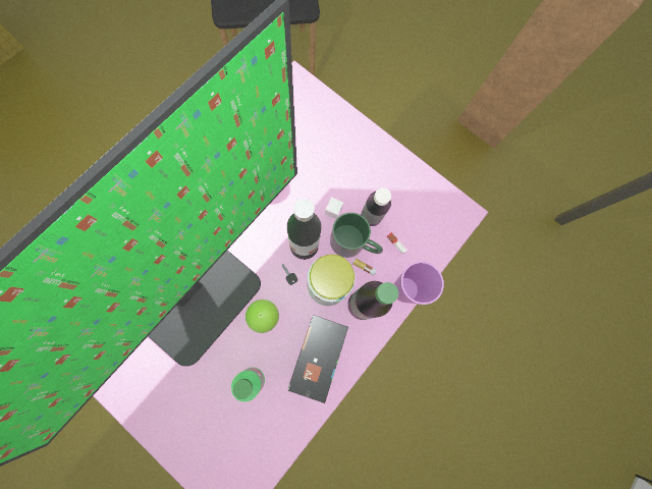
Query: Tell me how far into the scene point 639,198 sits, measured from the camera. Use centimetres.
Result: 186.3cm
Query: From the camera, how far is the bottle at 304,230 (centimetres)?
Result: 57.2cm
Query: From the camera's viewpoint, is the jar at 330,279 closer in than point 612,287? Yes or no?
Result: Yes
Query: Camera distance of point 366,296 (centimetres)?
Result: 55.9cm
Query: What's the distance between the bottle at 304,230 and point 366,296 (centimetres)?
Result: 14.4cm
